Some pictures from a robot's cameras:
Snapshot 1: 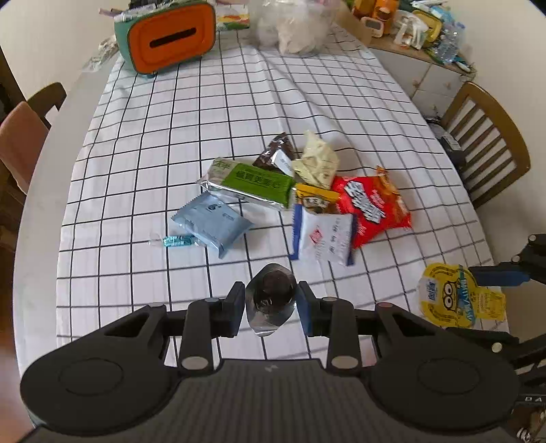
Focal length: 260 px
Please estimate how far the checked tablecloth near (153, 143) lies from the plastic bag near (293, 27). approx. 38.4 centimeters
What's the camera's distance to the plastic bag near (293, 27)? approx. 42.0 centimeters
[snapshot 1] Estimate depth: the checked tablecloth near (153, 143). approx. 34.4 centimeters
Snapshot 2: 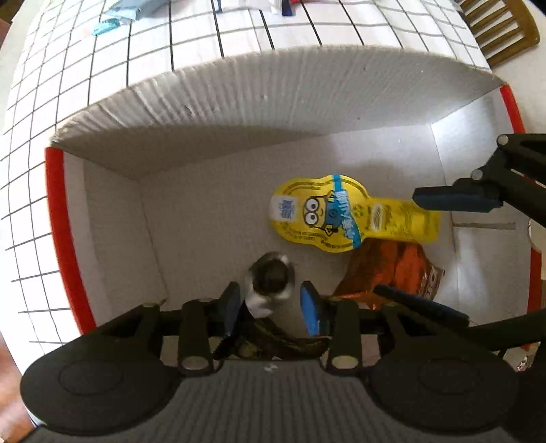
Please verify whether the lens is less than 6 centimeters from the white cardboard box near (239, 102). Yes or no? no
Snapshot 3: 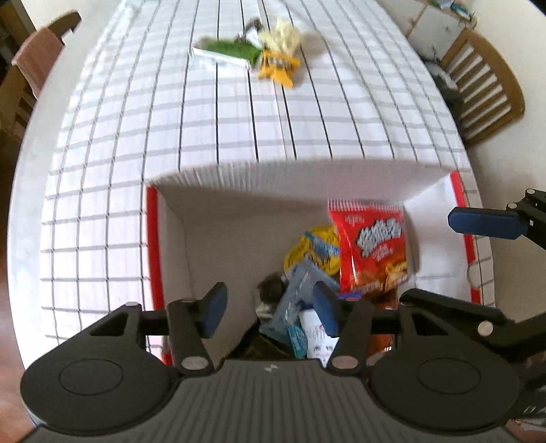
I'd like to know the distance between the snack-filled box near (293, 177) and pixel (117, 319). approx. 16.3 centimeters
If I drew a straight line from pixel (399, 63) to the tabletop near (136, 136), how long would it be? approx. 48.1 centimeters
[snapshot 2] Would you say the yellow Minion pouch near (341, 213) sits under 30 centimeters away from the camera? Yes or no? yes
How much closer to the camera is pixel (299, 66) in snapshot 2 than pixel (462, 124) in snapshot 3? 68.6 centimeters
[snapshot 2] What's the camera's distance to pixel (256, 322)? approx. 16.7 centimeters
